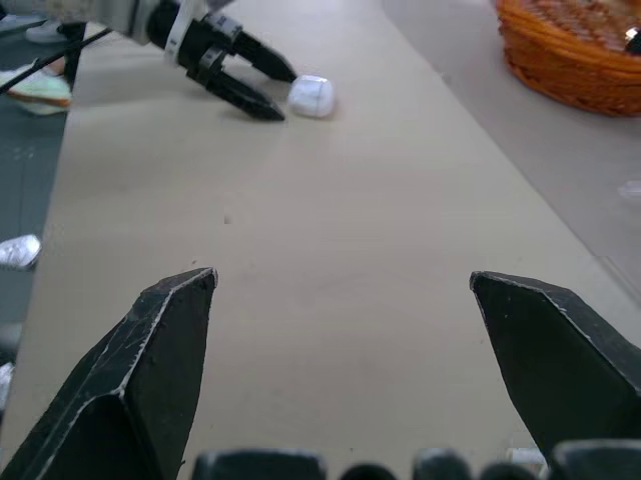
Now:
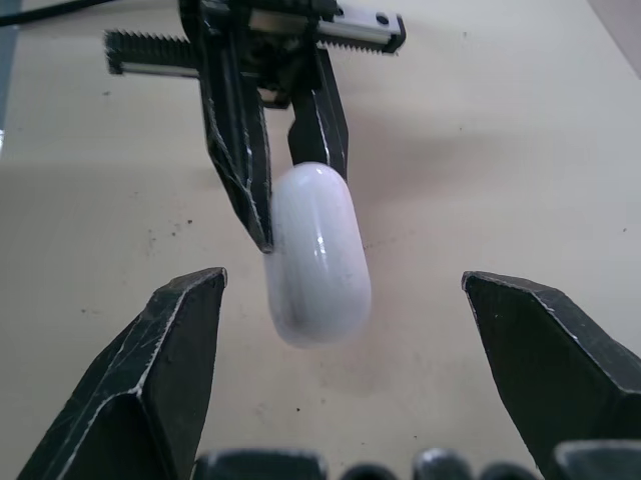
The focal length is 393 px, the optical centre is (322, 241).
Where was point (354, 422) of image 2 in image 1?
[315, 409]
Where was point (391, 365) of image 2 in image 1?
[341, 365]
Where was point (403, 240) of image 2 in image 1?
[347, 278]
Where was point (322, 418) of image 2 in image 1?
[290, 407]
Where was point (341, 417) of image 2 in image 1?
[305, 405]
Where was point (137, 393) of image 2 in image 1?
on the gripper
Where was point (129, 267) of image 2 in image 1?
hidden
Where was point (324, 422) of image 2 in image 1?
[292, 410]
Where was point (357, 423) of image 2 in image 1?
[317, 409]
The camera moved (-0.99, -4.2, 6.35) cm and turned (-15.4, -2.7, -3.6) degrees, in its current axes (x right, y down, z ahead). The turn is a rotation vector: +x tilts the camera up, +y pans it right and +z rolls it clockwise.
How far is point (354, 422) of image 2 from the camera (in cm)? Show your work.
Match in image 1: (315, 409)
Lens distortion: small
With the camera's turn undone = (315, 409) rotated by (15.4, 2.7, 3.6) degrees = (327, 294)
Disparity in y = 294 - 422 = -128 px
Pixels from centre = 294 - 241 = 53 px
Depth = (focal length · move down - pixels from centre · move ahead) / disparity = (393 · (-4.2) - 53 · 6.35) / (-128) = (-1650.6 - 336.55) / (-128) = -1987.15 / (-128) = 15.5 cm
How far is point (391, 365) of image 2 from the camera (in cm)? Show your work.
Match in image 1: (341, 365)
Lens distortion: small
With the camera's turn undone = (341, 365) rotated by (15.4, 2.7, 3.6) degrees = (354, 257)
Disparity in y = 257 - 365 = -108 px
Pixels from centre = 257 - 241 = 16 px
Depth = (focal length · move down - pixels from centre · move ahead) / disparity = (393 · (-4.2) - 16 · 6.35) / (-108) = (-1650.6 - 101.6) / (-108) = -1752.2 / (-108) = 16.2 cm
